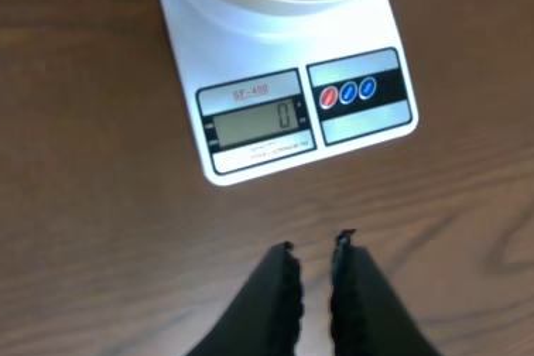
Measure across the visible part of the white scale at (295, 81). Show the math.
True span ≈ 15.1 cm
Edge pixels: (177, 62), (390, 9)
Span in pixels = √((390 − 177)² + (62 − 9)²) = 219 px
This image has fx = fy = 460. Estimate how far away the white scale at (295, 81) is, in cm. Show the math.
Distance from the camera = focal length × true span / span in pixels = 460 × 15.1 / 219 = 31.7 cm
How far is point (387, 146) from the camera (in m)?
0.332
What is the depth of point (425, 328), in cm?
31.6
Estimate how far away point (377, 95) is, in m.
0.318
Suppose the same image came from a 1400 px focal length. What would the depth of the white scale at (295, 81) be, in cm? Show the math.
Distance from the camera = focal length × true span / span in pixels = 1400 × 15.1 / 219 = 96.5 cm
